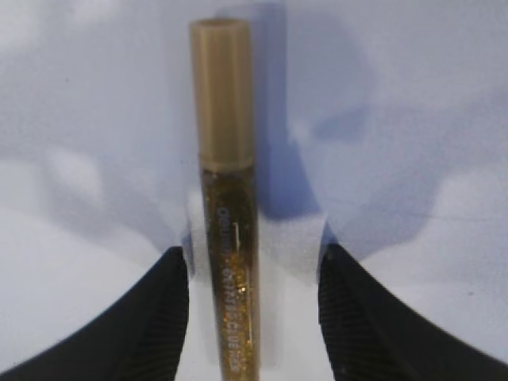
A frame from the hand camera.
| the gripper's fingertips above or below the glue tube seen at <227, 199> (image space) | below |
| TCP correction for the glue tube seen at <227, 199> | left 0.6 centimeters, up 2.8 centimeters |
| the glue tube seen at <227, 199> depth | 9.7 centimeters |
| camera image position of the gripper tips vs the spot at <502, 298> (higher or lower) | higher |
